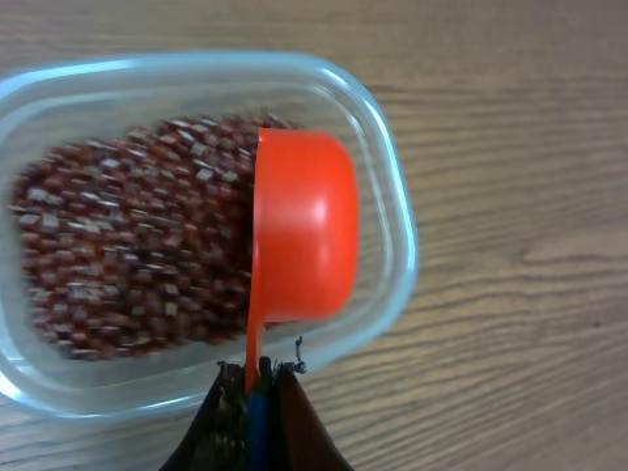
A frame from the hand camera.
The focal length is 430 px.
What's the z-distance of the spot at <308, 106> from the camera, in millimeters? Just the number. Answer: 184
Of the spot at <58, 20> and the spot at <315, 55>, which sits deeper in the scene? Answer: spot at <315, 55>
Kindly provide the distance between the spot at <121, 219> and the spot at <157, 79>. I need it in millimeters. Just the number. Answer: 52
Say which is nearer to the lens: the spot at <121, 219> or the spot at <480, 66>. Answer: spot at <121, 219>
